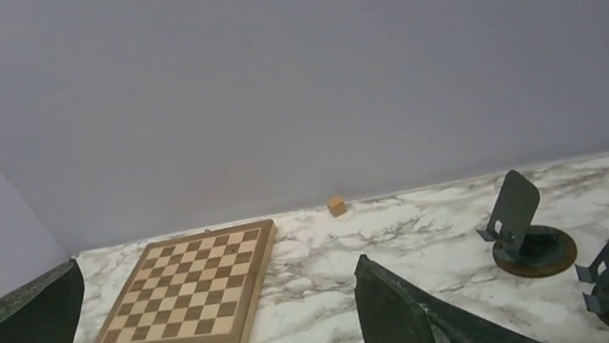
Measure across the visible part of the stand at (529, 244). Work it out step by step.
Real size ≈ 11.0 cm
Edges: (498, 199), (550, 274)
Size in pixels = √((550 − 498)² + (274 − 199)²) = 91 px
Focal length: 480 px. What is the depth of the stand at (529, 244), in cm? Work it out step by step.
Distance = focal length × real size ÷ size in pixels = 480 × 11.0 ÷ 91 = 58.0 cm
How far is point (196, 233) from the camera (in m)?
1.016
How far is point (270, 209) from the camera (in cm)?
94.6
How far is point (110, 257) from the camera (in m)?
1.088
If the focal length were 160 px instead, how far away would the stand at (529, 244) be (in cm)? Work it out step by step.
Distance = focal length × real size ÷ size in pixels = 160 × 11.0 ÷ 91 = 19.3 cm
